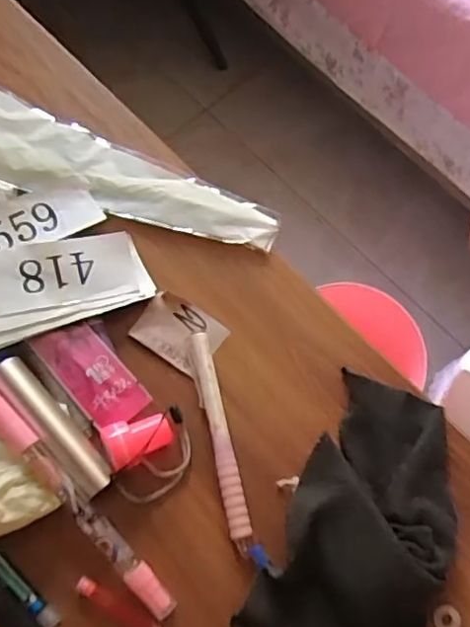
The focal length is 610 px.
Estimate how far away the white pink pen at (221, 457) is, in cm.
35.9
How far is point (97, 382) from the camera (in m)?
0.360
